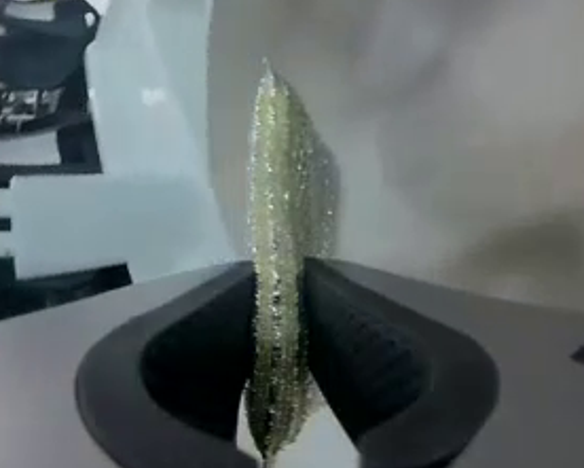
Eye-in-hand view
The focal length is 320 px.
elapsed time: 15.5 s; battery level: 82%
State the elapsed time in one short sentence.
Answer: The elapsed time is 15.5 s.
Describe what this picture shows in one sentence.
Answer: Two dark gripper fingers hold a slim, glittery, pale yellow-green item upright over a pale surface, with some dark shapes at the upper left.
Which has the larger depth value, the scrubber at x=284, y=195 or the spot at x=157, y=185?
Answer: the spot at x=157, y=185
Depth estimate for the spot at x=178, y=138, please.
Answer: 8.4 inches
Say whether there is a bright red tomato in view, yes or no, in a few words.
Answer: No, there isn't one.
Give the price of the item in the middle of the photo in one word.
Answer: Unknown
